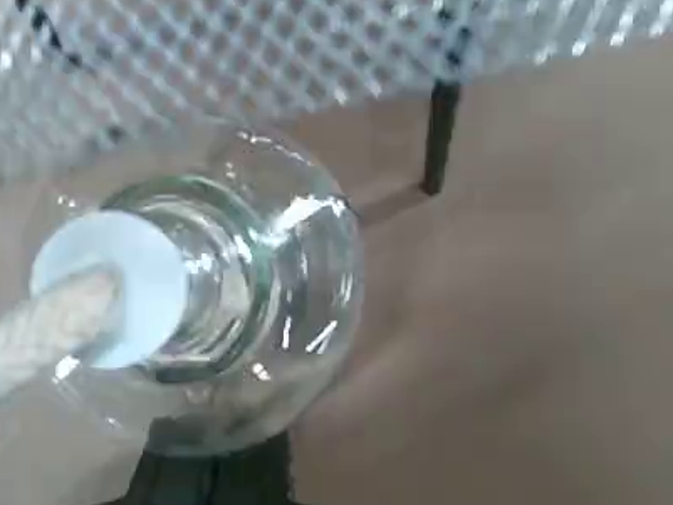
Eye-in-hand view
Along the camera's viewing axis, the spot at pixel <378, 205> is 18.7 cm out.
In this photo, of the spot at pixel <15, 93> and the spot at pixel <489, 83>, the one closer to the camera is the spot at pixel <15, 93>.
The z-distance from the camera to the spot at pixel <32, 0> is 6.0 cm.
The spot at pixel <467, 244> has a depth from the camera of 18.7 cm.
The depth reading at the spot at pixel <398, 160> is 18.7 cm.
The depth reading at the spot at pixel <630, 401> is 18.7 cm.
